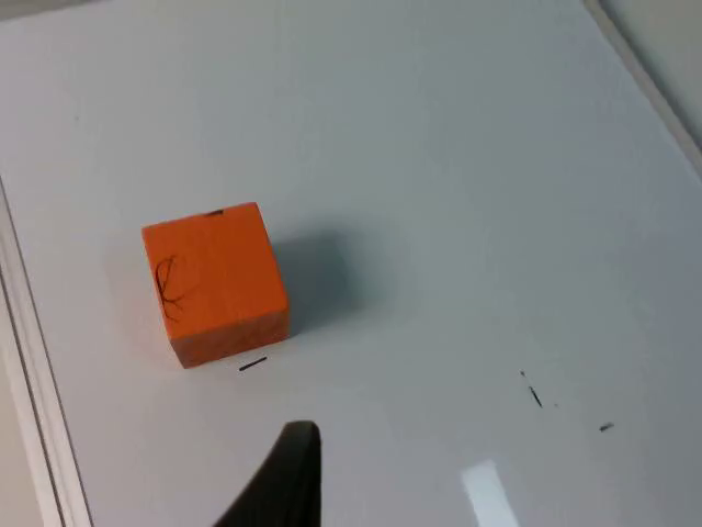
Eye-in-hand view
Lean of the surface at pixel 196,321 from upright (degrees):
88 degrees
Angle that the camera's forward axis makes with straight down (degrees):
27 degrees
